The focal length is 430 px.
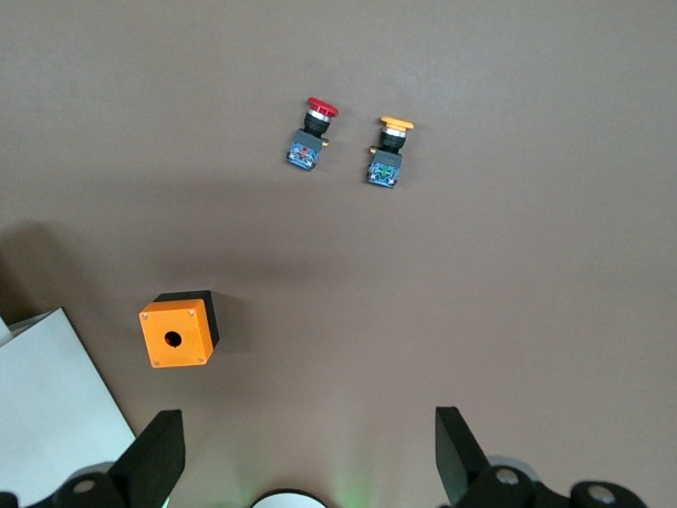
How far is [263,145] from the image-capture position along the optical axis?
52.0 centimetres

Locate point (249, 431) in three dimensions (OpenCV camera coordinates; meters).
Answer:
(-0.133, 0.265, 0.635)

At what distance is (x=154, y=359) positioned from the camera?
1.752ft

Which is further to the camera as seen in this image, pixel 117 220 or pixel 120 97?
pixel 117 220

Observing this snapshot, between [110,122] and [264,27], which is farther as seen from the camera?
[110,122]

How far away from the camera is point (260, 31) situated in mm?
484

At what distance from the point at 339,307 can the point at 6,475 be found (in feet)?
1.297

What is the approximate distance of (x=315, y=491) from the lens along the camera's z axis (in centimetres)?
66.6

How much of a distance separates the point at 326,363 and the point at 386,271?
15.8 cm

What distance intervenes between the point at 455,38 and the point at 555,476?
0.644 meters

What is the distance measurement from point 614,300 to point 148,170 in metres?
0.629

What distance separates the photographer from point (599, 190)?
0.529 meters

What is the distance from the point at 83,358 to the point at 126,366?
0.186ft

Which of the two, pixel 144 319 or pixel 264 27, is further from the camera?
pixel 144 319

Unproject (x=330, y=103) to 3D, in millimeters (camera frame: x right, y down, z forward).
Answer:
(-10, -177, 505)

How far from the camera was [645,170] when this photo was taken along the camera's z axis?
0.521m

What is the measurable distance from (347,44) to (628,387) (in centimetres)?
60.2

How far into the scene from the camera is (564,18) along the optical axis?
47.5 cm

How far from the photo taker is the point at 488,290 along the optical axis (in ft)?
1.862

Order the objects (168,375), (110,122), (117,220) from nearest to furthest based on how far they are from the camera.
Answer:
(110,122) < (117,220) < (168,375)

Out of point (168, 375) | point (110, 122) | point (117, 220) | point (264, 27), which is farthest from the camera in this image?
point (168, 375)

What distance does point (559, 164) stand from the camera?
52.0cm

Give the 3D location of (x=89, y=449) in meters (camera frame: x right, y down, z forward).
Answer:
(-0.318, 0.249, 0.536)
